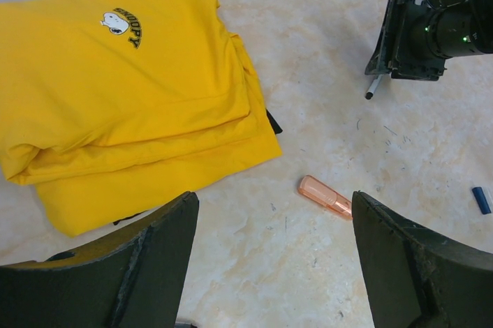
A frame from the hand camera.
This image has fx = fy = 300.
The blue cap: how far in front of the fingers, along the direction the hand points? Measure in mm. A rough figure will do. Digits only. Answer: 163
what's the forward distance to the folded yellow cloth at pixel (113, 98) from the fingertips along the tool axis
Measure in mm. A rough figure will do. Digits only. Answer: 170
gripper to the blue cap: go left or go right? Answer: right
Which way must you shift to be aligned with the folded yellow cloth: left or right? Answer: left
